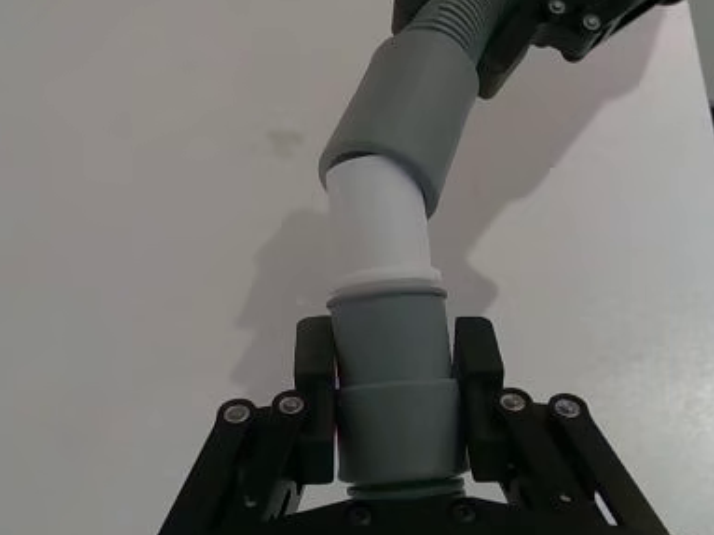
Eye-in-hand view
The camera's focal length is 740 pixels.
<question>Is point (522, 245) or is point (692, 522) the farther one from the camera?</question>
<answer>point (522, 245)</answer>
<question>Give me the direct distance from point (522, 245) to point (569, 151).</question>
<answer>approx. 63 millimetres</answer>
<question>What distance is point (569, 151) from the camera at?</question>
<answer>approx. 360 millimetres</answer>
